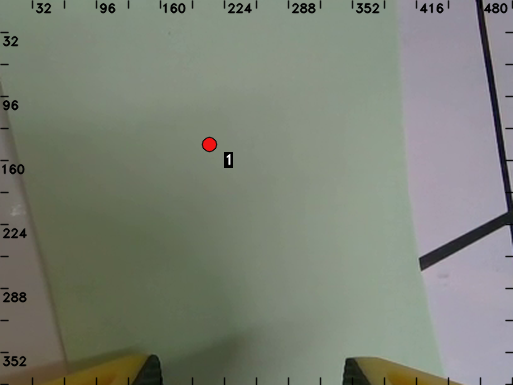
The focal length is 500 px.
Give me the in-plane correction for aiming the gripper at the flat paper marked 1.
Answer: 0.9 cm left and 3.6 cm up.
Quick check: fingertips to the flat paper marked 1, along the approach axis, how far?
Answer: The flat paper marked 1 is 2.9 cm ahead.
